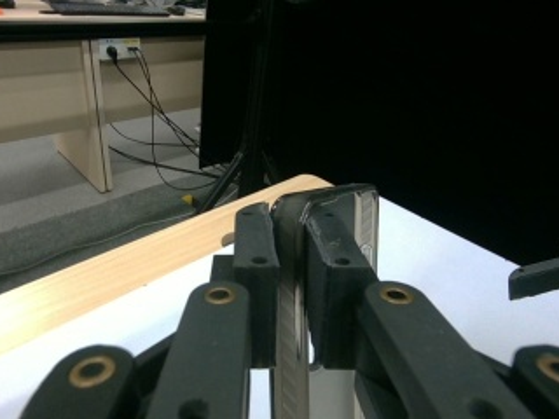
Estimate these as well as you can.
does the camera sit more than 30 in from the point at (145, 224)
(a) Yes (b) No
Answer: (a)
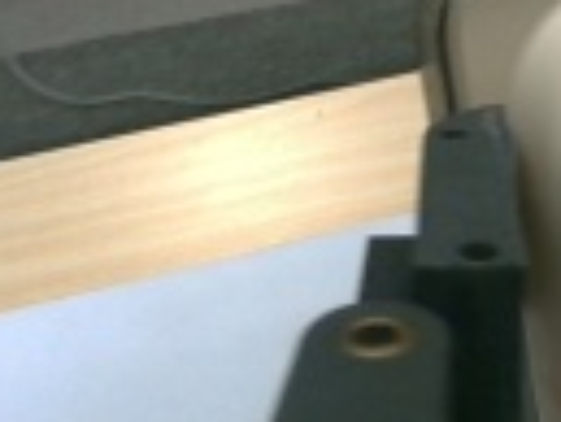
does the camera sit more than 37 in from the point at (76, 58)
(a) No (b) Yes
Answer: (b)
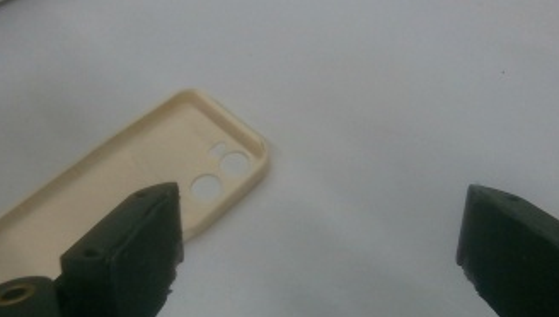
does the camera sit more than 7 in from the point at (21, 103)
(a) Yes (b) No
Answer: (a)
